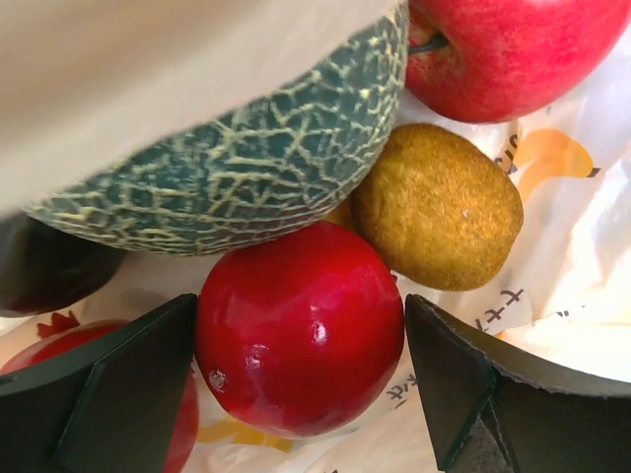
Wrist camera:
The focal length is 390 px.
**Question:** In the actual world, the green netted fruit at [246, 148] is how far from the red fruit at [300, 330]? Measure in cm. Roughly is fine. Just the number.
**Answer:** 6

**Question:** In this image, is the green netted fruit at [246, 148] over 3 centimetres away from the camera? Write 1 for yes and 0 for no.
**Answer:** 1

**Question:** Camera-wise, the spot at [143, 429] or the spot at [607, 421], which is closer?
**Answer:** spot at [607, 421]

